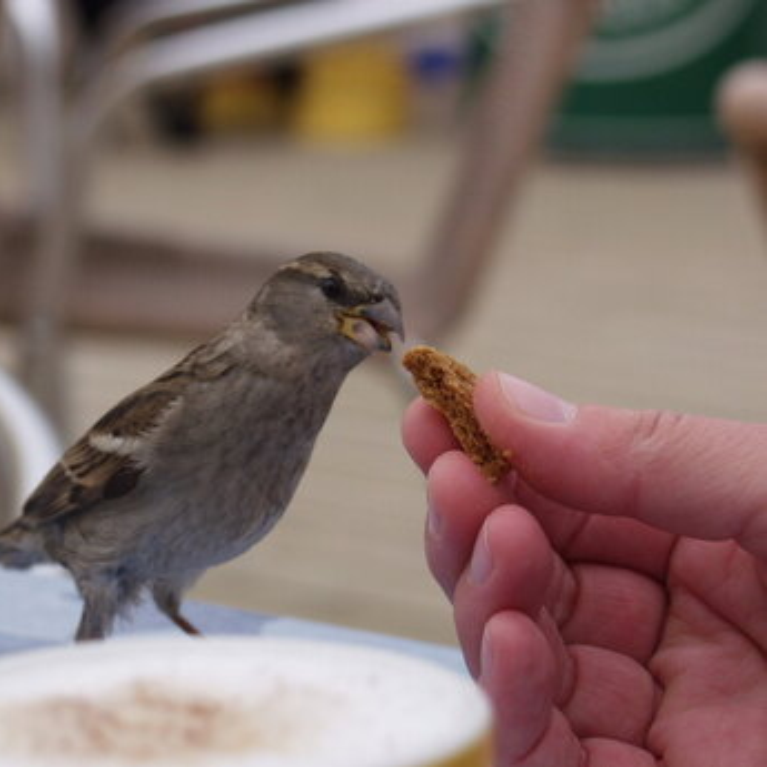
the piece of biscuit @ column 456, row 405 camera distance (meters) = 0.613
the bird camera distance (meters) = 0.601
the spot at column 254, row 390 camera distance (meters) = 0.601
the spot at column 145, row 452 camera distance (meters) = 0.609
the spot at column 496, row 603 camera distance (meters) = 0.618
